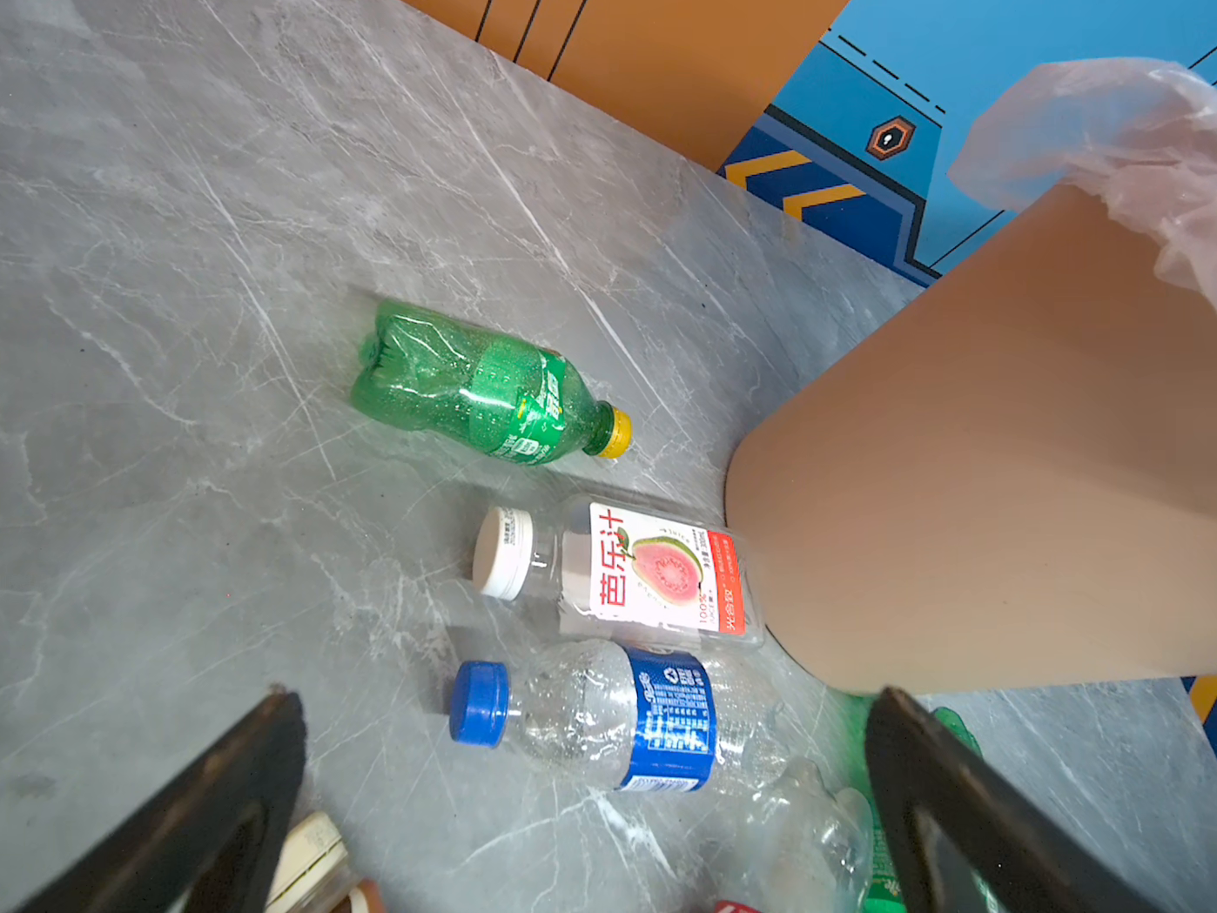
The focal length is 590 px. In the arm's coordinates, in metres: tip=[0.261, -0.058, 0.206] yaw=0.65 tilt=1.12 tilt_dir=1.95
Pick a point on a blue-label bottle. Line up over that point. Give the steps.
Blue-label bottle: at (642, 719)
Where the gripper would land: (352, 779)
Error right in the image ≈ 0.106 m
Error up in the image ≈ 0.019 m
Image right, in the arm's axes = (cos(yaw), sin(yaw)) = (cos(0.65), sin(0.65)) = (0.796, 0.605)
Image up, in the arm's axes = (-sin(yaw), cos(yaw)) = (-0.605, 0.796)
Move = error right · image right + error up · image up = 0.106 · (0.796, 0.605) + 0.019 · (-0.605, 0.796) = (0.073, 0.079) m
Target = tip + move = (0.261, -0.058) + (0.073, 0.079) = (0.334, 0.021) m
Distance to move = √(0.073² + 0.079²) = 0.108 m
Already lined up (within 0.02 m)? 0.108 ≥ 0.02, so no
